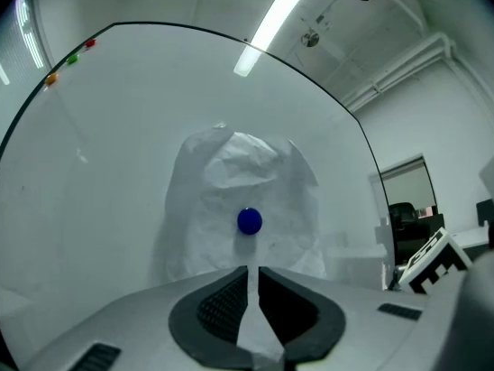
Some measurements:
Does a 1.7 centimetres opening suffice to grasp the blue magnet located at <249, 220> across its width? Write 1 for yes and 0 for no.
0

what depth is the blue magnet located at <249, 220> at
14.6 centimetres.

